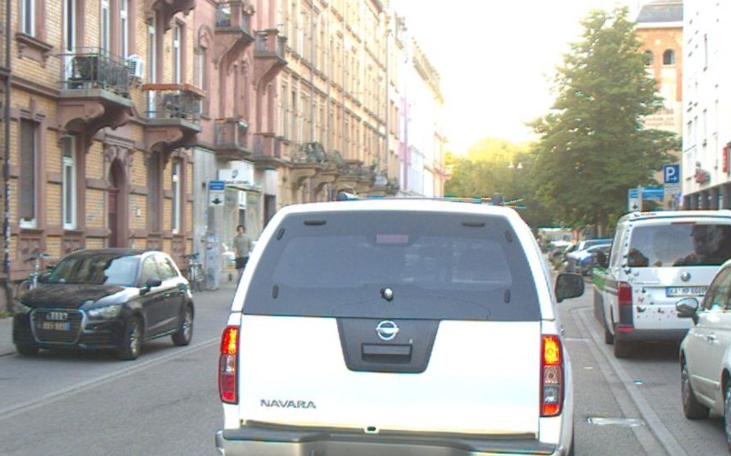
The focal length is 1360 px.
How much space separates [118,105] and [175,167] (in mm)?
7827

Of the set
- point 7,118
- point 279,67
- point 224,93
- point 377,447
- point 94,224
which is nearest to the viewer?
point 377,447

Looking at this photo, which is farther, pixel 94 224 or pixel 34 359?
pixel 94 224

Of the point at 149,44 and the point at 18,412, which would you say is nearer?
the point at 18,412

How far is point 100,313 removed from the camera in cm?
1767

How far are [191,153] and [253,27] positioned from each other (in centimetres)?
1053

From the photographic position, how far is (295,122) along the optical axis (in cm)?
5784

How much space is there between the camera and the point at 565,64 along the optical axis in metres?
68.4

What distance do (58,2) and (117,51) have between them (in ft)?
13.6

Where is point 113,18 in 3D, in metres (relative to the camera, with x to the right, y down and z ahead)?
(-6.10, -4.85, 32.52)

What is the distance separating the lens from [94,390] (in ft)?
47.3

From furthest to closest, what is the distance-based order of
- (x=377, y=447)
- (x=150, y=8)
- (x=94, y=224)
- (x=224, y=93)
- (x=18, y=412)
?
(x=224, y=93) → (x=150, y=8) → (x=94, y=224) → (x=18, y=412) → (x=377, y=447)

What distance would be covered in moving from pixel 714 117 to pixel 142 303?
36309 millimetres

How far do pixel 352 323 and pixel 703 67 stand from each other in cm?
4969

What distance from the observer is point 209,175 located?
40.5 m

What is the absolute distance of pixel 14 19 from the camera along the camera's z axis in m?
26.0

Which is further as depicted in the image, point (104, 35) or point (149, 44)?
point (149, 44)

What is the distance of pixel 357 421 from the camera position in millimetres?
6564

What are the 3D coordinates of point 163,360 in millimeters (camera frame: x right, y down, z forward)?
(-2684, 1679, 17814)

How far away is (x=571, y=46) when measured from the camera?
68.4 m

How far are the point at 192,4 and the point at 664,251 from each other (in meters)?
20.6

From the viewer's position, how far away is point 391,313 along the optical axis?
21.5ft

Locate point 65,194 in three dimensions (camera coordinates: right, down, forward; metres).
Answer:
(-6.57, -0.70, 29.36)
